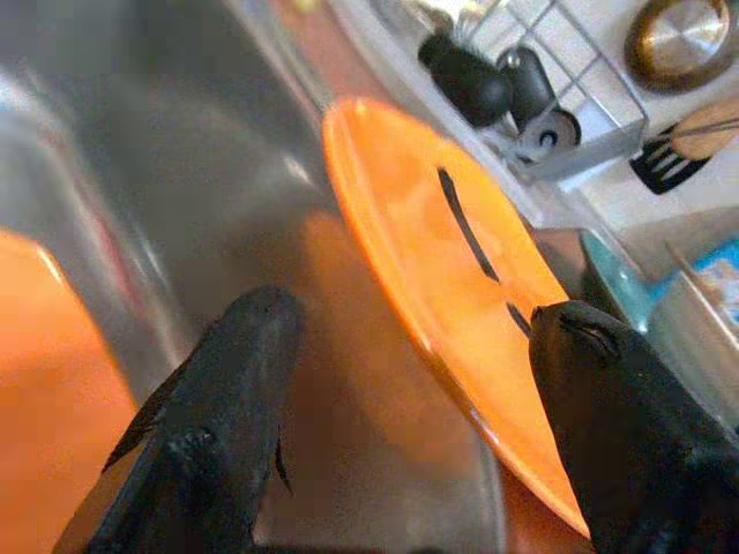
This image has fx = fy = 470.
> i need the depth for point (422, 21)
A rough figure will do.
Around 41 cm
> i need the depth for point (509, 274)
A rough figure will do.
Around 26 cm
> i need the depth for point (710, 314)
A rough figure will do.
Around 30 cm
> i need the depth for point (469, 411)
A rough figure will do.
Around 12 cm
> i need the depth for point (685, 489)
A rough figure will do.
Around 6 cm
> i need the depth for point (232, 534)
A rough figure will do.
Around 7 cm
